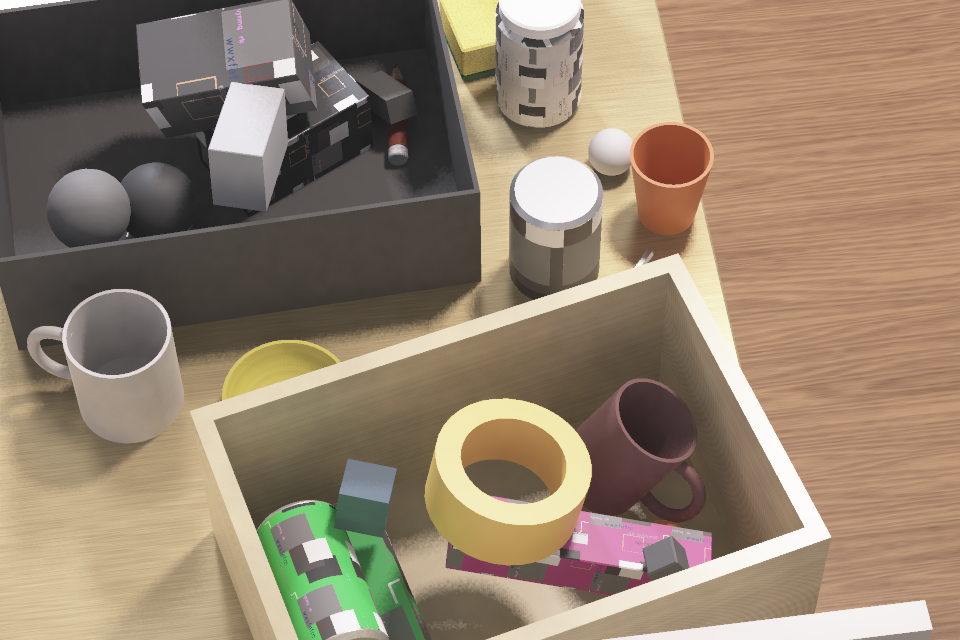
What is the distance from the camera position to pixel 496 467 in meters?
1.925

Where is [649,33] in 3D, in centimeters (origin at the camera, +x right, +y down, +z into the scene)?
(15.0, -25.3, 218.3)

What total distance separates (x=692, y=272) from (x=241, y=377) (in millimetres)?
382

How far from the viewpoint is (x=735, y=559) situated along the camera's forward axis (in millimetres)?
1687

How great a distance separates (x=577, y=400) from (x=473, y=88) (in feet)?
1.173

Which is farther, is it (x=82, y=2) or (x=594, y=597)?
(x=82, y=2)

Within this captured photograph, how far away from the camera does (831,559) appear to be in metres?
2.757

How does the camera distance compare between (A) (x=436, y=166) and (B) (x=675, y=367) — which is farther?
(A) (x=436, y=166)

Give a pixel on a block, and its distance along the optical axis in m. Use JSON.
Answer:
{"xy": [388, 97], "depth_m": 2.077}

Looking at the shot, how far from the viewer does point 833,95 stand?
3140 millimetres

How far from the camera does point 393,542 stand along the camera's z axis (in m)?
1.888

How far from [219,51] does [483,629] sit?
1.681 ft

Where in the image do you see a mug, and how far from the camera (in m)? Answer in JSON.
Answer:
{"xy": [118, 348], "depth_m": 1.975}

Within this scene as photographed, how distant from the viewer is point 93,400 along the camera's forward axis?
190.2 centimetres

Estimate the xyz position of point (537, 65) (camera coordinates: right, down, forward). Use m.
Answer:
(0.048, -0.211, 2.049)

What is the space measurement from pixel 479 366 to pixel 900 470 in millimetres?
1111

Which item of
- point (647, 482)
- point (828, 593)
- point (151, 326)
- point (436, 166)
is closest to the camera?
point (647, 482)

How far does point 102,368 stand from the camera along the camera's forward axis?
198.0 centimetres

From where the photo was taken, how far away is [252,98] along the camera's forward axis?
195.5 cm
